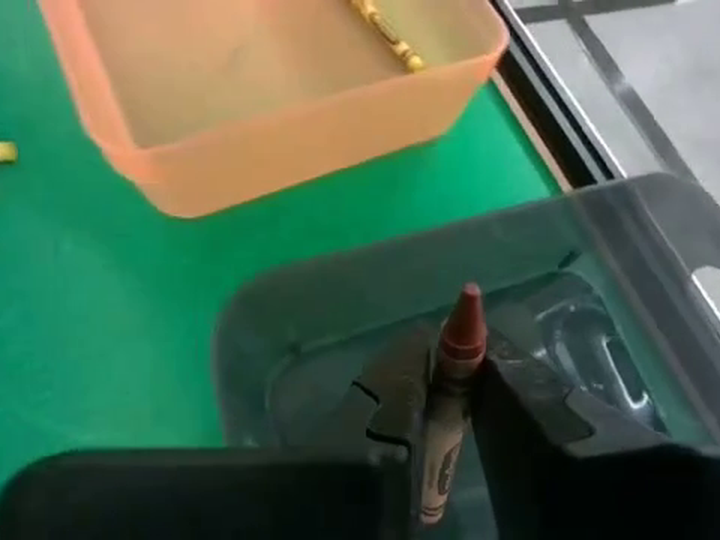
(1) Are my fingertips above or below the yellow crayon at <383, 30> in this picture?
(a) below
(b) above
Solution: (a)
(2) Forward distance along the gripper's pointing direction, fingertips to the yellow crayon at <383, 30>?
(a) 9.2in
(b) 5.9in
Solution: (a)
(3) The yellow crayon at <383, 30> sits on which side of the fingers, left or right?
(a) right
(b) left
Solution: (b)
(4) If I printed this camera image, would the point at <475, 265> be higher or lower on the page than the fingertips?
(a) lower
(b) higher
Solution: (b)
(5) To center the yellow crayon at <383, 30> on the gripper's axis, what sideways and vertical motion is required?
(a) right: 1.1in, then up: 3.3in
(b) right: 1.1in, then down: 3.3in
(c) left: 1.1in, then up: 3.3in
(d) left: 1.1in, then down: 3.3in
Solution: (c)
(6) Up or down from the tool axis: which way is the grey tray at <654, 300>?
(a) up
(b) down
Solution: (b)
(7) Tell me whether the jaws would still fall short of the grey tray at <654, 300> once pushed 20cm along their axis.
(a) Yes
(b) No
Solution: (b)
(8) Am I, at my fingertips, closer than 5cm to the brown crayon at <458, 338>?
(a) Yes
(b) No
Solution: (a)
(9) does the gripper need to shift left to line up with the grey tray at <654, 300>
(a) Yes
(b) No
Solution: (b)
